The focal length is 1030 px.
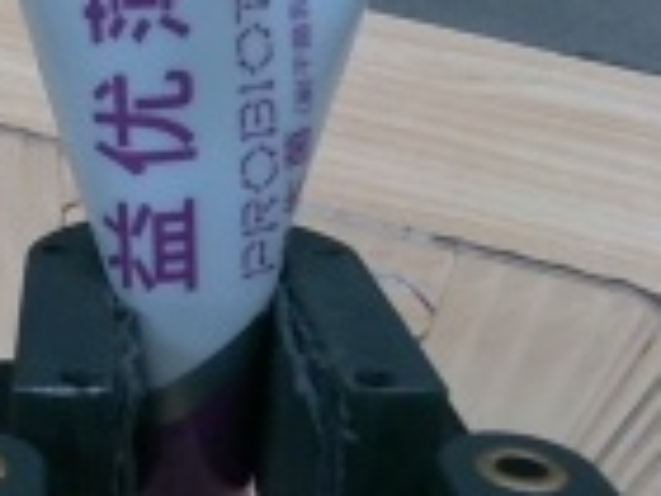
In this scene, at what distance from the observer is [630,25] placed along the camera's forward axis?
139.0 centimetres

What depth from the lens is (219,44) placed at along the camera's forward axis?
7.7cm

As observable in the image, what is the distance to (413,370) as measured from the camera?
8.0cm

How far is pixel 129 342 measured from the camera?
0.08m

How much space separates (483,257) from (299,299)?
55 millimetres

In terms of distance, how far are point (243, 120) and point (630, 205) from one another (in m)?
0.26

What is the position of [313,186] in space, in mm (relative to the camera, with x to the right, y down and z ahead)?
(-6, -18, 308)

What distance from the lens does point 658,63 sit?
1.35 meters

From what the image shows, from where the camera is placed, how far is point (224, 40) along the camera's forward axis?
0.08m

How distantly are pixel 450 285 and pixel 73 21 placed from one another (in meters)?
0.08

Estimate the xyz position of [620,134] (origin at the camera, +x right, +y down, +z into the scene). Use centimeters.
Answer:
(8.5, -3.5, 34.0)

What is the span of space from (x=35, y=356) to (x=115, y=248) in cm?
1.2

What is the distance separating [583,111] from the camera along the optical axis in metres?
0.35

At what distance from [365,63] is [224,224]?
0.902 ft

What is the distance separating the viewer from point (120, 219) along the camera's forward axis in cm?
8.2

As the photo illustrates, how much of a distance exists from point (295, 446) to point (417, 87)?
27.1cm

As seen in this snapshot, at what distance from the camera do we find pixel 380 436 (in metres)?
0.08

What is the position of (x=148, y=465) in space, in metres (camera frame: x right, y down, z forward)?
(-0.016, 0.019, 0.089)
